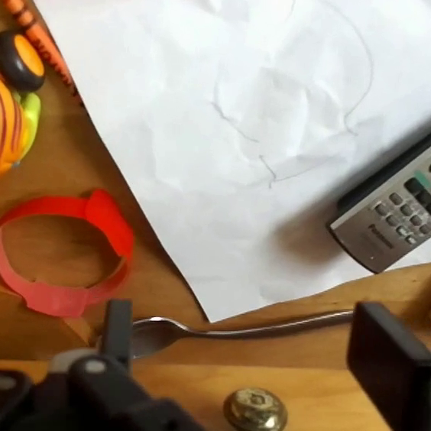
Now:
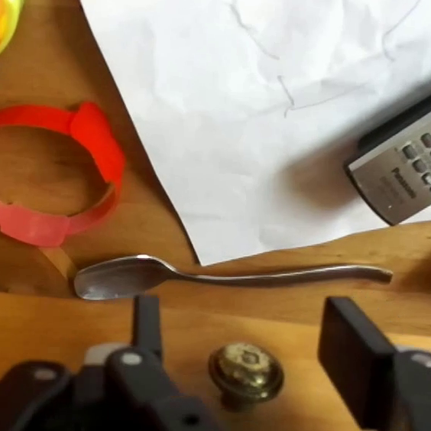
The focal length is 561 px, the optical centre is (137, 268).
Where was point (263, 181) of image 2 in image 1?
[257, 244]
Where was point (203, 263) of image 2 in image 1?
[212, 320]
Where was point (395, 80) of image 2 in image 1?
[361, 150]
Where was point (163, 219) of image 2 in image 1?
[171, 284]
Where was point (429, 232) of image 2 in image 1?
[413, 276]
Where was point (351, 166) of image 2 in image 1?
[333, 226]
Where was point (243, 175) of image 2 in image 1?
[239, 239]
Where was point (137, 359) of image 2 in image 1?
on the gripper
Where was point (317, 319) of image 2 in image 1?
[323, 363]
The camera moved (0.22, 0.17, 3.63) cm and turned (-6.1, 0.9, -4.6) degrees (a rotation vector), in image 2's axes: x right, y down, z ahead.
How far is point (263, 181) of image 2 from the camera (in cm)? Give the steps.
In image 1: (257, 244)
Lens distortion: small
With the camera's turn undone = (257, 244) rotated by (6.1, -0.9, 4.6) degrees = (253, 193)
Disparity in y = 193 - 181 = 12 px
Pixels from centre = 193 - 268 = -75 px
Depth = (focal length * move down - pixels from centre * move ahead) / disparity = (561 * 0.17 - (-75) * 3.63) / 12 = (95.37 - (-272.25)) / 12 = 367.62 / 12 = 30.6 cm
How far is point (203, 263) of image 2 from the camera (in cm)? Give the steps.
In image 1: (212, 320)
Lens distortion: small
With the camera's turn undone = (212, 320) rotated by (6.1, -0.9, 4.6) degrees = (201, 266)
Disparity in y = 266 - 263 = 3 px, too small to triangulate
Depth: about 36.9 cm
